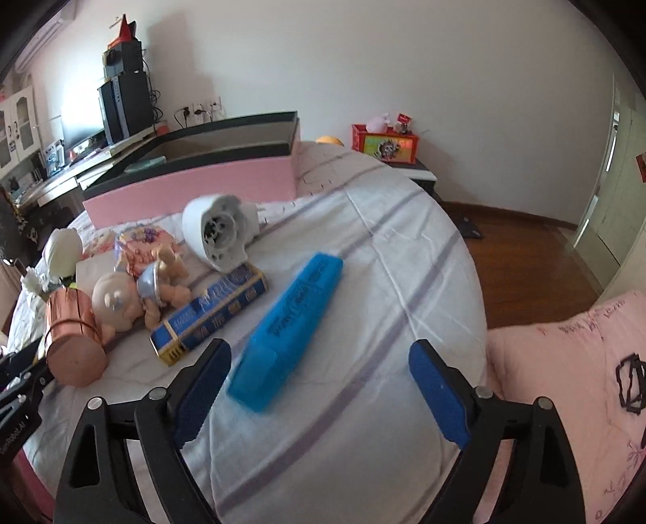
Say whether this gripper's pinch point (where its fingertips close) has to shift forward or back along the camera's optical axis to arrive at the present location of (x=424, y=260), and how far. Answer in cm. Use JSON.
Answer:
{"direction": "forward", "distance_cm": 3.9}

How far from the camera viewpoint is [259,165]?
0.209 metres

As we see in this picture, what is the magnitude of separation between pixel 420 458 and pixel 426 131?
1.608 metres

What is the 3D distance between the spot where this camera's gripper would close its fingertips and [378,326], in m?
0.033

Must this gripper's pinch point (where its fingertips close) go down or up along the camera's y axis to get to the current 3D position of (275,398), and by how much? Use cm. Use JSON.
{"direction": "down", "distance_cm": 2.0}

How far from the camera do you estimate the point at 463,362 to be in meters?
0.114

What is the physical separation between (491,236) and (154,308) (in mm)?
1840

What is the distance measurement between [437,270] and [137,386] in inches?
8.12

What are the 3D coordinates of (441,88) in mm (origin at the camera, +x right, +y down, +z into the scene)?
(722, -1100, 1008)

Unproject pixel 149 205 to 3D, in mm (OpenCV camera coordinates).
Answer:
(-189, -79, 223)

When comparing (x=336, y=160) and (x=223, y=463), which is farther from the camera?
(x=336, y=160)

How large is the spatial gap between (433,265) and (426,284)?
2.2cm

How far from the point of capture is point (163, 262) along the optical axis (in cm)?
12.7

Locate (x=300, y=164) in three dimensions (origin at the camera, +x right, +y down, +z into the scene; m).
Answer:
(-0.023, -0.147, 0.303)

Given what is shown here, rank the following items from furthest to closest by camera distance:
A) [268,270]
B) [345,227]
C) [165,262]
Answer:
[345,227]
[268,270]
[165,262]

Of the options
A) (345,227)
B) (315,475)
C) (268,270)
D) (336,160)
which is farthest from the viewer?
(336,160)

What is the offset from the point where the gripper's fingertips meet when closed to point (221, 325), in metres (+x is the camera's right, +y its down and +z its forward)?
(-0.057, -0.008, 0.005)

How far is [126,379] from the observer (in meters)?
0.104

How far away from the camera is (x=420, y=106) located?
110.8 cm

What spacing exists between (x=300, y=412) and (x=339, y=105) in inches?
56.52

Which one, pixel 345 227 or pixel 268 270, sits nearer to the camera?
pixel 268 270

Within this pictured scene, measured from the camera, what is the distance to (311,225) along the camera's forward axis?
0.658 feet

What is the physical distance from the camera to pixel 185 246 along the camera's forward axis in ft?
0.625

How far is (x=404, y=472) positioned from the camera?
7.7cm

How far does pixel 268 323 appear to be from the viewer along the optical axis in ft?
0.396

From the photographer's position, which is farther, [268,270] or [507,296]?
[507,296]

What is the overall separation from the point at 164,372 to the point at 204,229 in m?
0.098
